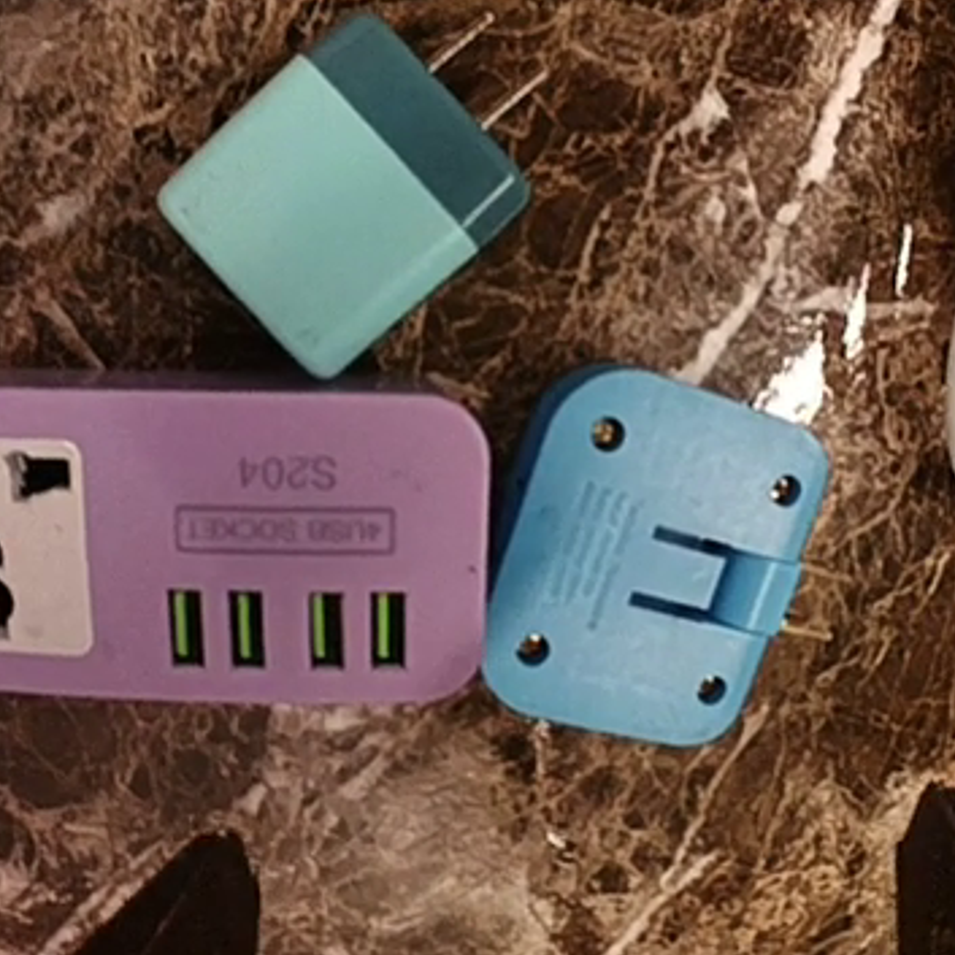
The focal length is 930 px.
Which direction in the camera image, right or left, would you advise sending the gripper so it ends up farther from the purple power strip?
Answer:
Right.
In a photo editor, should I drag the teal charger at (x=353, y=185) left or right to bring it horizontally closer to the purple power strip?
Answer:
Left.
